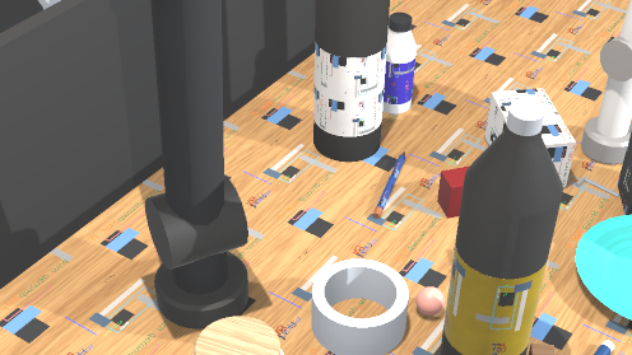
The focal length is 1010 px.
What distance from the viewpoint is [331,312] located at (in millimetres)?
1019

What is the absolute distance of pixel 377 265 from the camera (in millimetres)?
1074

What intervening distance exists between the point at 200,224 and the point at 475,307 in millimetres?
280

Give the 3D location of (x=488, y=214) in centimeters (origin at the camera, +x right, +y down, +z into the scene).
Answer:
(15.0, 3.2, 87.0)

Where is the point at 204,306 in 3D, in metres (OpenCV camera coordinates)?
(-0.115, 0.134, 1.043)

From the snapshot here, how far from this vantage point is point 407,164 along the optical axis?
4.236ft

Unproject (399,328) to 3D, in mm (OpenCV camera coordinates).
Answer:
(86, 157, 1034)

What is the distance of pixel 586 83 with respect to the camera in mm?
1447

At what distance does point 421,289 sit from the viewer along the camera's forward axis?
1.114 metres

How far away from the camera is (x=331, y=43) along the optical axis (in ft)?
3.915

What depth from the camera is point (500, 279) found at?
908mm

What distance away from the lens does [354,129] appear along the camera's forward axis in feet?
4.140

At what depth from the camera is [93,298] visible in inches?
43.23
